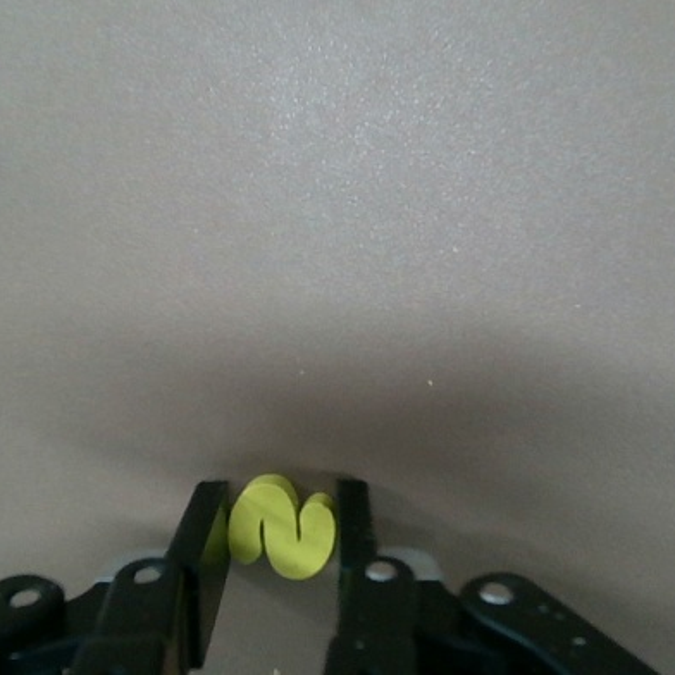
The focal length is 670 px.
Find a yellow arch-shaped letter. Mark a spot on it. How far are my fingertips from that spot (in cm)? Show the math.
Where the fingertips would meet: at (278, 521), depth ≈ 16.4 cm
Yellow arch-shaped letter: at (267, 512), depth ≈ 14.9 cm
Forward = object depth − fingertip depth = 14.9 − 16.4 = -1.5 cm
Right of the fingertips ≈ -0.1 cm
Down from the fingertips ≈ -0.8 cm
Distance = √(forward² + right² + down²) = √((-1.5)² + (-0.1)² + (-0.8)²) = 1.7 cm
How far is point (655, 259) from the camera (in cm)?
14.6
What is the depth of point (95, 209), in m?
0.160
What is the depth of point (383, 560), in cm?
12.1
